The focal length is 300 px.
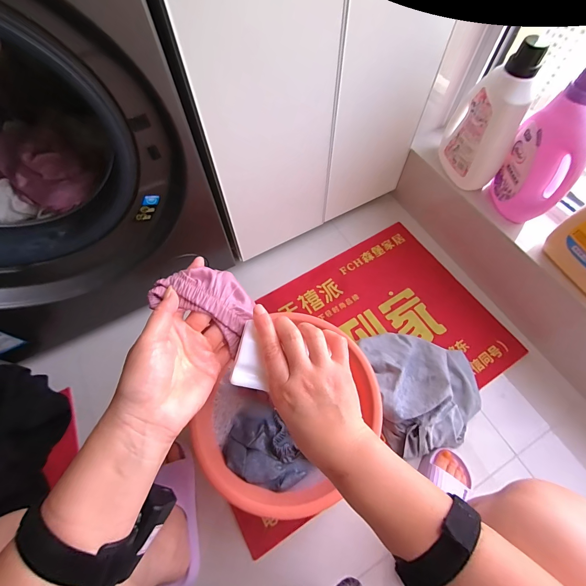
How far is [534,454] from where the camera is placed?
0.664 metres

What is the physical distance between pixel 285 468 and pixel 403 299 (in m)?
0.520

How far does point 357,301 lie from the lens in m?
0.835

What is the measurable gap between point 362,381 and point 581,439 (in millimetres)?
660

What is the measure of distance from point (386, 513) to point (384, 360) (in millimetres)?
477

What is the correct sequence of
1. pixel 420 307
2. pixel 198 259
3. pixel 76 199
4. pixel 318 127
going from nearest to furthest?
pixel 198 259, pixel 76 199, pixel 318 127, pixel 420 307

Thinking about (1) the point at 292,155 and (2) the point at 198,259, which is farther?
(1) the point at 292,155

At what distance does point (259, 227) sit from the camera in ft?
2.791

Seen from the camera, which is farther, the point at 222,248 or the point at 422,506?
the point at 222,248

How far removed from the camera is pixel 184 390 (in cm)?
26.9

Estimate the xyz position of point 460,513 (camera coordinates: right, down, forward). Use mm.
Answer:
(130, 172, 236)

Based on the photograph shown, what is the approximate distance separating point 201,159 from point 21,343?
0.606 metres

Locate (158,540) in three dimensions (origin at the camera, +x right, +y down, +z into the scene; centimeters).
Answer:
(-21.2, 38.9, 47.7)

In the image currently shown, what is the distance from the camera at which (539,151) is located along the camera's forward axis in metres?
0.622

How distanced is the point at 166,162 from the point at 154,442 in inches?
18.80

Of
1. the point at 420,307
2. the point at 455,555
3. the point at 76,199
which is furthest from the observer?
the point at 420,307

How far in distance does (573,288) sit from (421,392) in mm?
406

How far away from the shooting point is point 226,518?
2.043 ft

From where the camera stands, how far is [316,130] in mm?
746

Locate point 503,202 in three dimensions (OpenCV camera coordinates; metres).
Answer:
(0.508, -0.218, 0.730)

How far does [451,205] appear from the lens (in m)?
0.924

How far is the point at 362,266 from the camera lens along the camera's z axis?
88.8cm

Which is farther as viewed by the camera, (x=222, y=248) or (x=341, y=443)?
(x=222, y=248)
